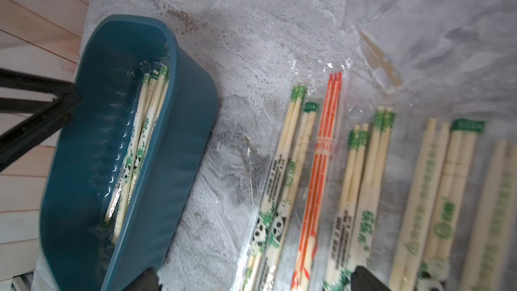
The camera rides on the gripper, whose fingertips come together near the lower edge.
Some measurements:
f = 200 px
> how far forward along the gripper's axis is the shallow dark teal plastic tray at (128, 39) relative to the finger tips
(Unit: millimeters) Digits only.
184
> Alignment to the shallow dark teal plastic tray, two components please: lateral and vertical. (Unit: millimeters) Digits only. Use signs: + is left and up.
(139, 103)
